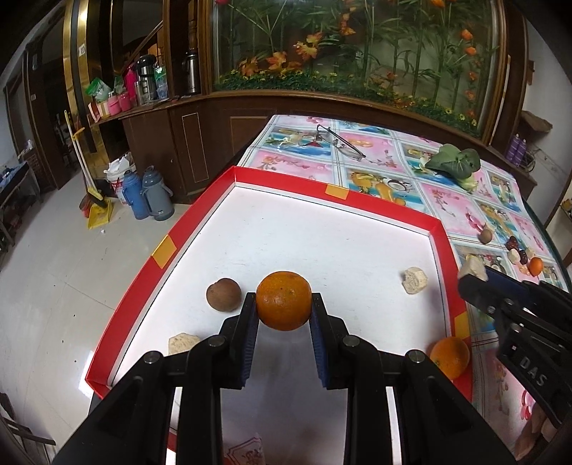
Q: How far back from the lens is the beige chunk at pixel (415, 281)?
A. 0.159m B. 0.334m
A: A. 0.159m
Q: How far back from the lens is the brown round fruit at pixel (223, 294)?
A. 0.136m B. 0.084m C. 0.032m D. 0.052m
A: A. 0.136m
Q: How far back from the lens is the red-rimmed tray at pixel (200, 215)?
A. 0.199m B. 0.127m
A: A. 0.199m
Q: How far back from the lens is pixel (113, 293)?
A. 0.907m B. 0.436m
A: A. 0.907m
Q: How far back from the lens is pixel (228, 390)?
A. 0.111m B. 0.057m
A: A. 0.111m
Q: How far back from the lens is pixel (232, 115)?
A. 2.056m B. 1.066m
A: B. 1.066m
